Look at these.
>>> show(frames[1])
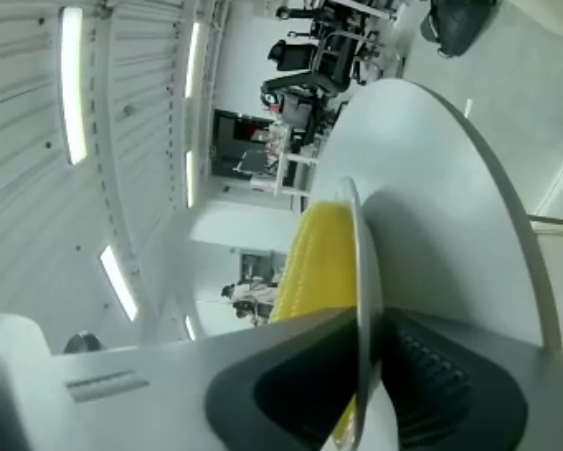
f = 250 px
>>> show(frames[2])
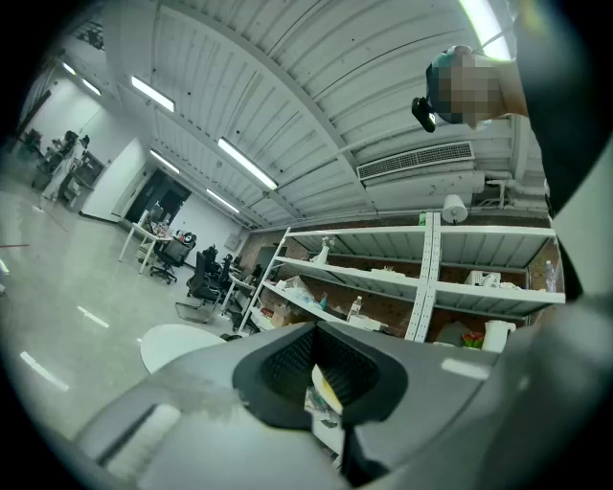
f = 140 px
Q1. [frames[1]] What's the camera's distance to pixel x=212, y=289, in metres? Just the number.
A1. 5.26

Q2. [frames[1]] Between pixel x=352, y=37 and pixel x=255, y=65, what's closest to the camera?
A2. pixel x=352, y=37

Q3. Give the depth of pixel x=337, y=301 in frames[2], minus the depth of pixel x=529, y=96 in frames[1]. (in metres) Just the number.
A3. 1.33

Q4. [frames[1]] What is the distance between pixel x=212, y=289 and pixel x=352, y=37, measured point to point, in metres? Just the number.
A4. 4.99

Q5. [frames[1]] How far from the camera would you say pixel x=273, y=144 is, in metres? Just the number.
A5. 3.32

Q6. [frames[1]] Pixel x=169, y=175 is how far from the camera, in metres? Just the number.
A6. 4.64

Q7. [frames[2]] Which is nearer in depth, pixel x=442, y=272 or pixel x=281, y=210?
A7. pixel x=442, y=272

